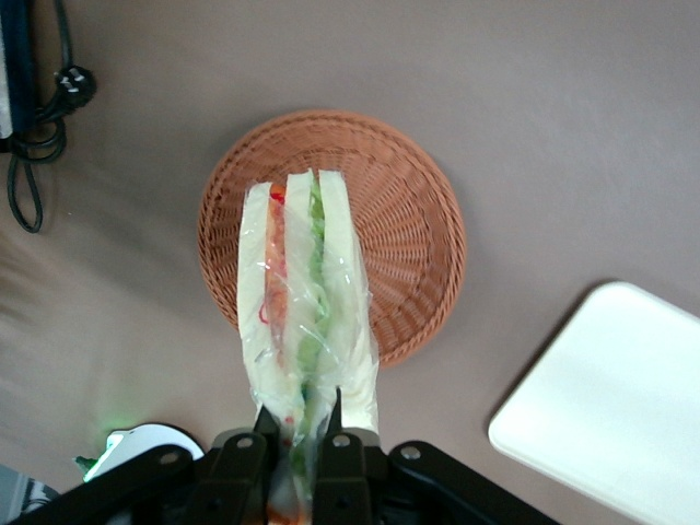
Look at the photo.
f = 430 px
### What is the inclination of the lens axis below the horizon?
About 69°.

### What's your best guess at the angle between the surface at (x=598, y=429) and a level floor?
About 1°.

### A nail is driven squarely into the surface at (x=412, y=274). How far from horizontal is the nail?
About 89°.

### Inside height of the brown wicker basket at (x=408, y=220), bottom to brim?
About 43 millimeters.

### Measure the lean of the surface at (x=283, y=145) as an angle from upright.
About 34°.

